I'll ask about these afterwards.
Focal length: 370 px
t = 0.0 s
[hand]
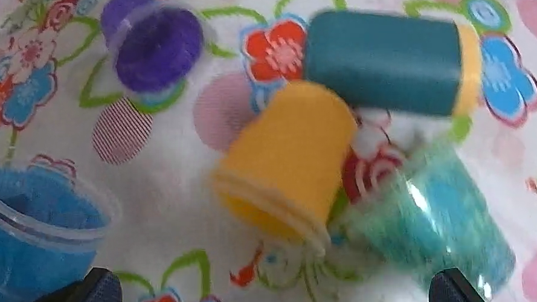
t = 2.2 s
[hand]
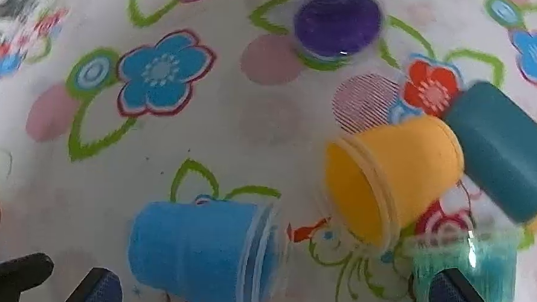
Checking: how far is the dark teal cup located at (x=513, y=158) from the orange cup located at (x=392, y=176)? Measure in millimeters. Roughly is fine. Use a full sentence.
Measured in 3D, the distance from the dark teal cup located at (x=513, y=158) to the orange cup located at (x=392, y=176) is 102mm.
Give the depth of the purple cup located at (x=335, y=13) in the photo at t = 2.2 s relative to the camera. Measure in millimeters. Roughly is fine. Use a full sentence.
The purple cup located at (x=335, y=13) in the photo at t = 2.2 s sits 281mm from the camera.
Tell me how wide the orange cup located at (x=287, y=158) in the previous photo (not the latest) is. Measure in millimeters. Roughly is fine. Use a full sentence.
A gripper closing on the orange cup located at (x=287, y=158) in the previous photo (not the latest) needs an opening of about 58mm.
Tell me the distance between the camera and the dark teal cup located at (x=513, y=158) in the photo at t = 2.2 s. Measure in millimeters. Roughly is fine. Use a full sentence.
The distance from the camera to the dark teal cup located at (x=513, y=158) in the photo at t = 2.2 s is 209mm.
